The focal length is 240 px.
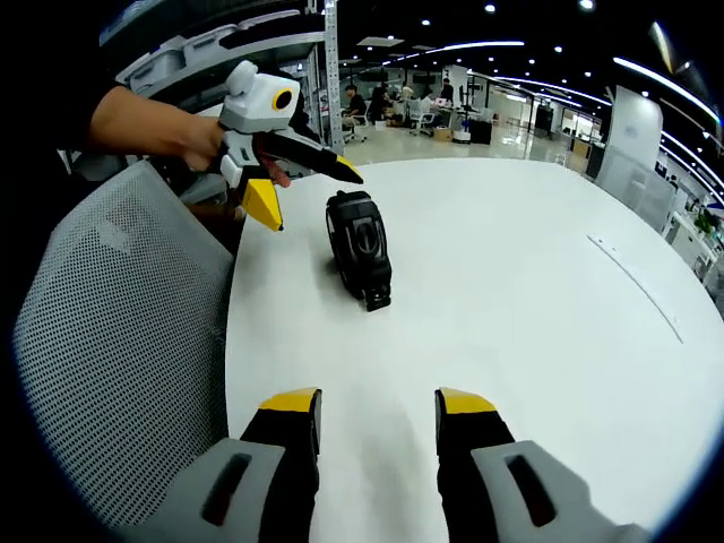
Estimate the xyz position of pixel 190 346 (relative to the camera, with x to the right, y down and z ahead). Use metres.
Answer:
(-0.174, 0.065, 0.177)

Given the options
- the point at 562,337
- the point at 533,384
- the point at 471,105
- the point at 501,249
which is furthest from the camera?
the point at 471,105

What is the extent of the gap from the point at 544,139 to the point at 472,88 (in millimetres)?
2147

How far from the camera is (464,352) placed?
18.6 centimetres

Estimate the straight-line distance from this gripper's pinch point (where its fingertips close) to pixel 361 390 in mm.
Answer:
50

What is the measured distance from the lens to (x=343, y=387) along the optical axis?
0.560 feet

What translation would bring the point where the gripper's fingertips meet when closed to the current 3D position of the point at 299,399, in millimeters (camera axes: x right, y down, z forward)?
(-35, -9, -33)

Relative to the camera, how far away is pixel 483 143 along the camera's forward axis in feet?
12.36

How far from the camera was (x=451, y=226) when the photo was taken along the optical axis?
33.0cm

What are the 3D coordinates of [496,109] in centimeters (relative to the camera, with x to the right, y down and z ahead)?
(288.7, -393.3, 395.6)

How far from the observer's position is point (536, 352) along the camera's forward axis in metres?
0.18

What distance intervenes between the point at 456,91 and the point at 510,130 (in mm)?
1574

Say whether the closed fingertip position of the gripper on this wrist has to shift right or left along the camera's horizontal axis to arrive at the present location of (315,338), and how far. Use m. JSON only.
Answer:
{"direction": "left", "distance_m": 0.054}

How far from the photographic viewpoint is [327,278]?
0.854 feet

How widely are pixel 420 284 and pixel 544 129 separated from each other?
6.67 metres

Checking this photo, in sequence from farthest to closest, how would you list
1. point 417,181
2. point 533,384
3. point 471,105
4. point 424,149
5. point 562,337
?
point 471,105
point 424,149
point 417,181
point 562,337
point 533,384

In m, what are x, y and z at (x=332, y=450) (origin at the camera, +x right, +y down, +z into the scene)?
(-0.027, 0.119, 0.134)

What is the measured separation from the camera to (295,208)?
0.40m

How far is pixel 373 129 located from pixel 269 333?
17.715 ft

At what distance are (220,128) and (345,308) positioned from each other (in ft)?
0.80

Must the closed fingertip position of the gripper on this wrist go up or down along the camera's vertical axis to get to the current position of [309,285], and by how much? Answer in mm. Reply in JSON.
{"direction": "up", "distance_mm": 55}

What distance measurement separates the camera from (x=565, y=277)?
9.56 inches

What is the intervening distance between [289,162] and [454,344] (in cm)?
26.8

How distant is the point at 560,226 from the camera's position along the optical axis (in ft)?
1.11

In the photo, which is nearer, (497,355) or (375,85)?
(497,355)

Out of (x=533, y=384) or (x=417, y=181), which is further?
(x=417, y=181)

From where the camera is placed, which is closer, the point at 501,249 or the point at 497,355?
the point at 497,355
